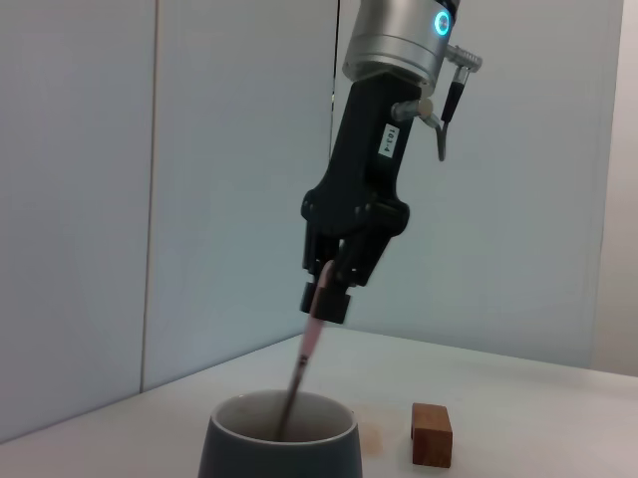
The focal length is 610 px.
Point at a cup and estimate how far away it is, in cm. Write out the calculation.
Pixel: (320, 445)
Opposite edges: (206, 434), (357, 434)
Span in the image = 357 - 206 = 151 px
True span ≈ 7.7 cm
Distance = focal length * true span / span in the image = 610 * 7.7 / 151 = 31.1 cm
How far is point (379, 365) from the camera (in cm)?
76.3
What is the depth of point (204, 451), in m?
0.31
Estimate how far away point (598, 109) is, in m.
0.82
